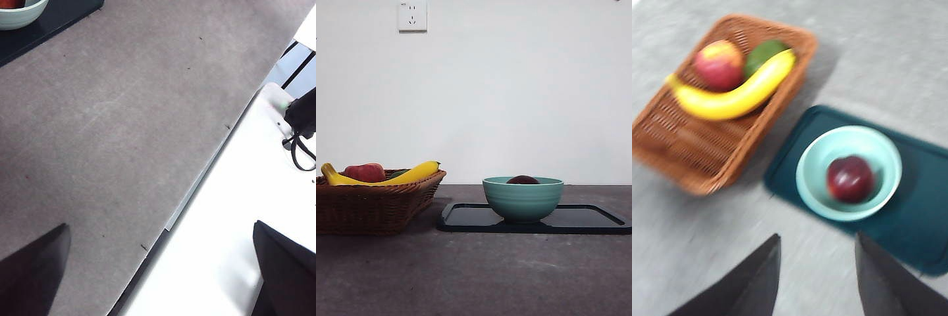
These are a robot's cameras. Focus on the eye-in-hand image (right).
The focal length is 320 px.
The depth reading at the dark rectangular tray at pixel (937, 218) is 38.1 centimeters.
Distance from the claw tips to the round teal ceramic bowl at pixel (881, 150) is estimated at 28.0 centimeters.
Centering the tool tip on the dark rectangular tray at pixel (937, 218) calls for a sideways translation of 14.5 centimeters to the right.
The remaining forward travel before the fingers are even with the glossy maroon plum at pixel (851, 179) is 23.0 centimeters.
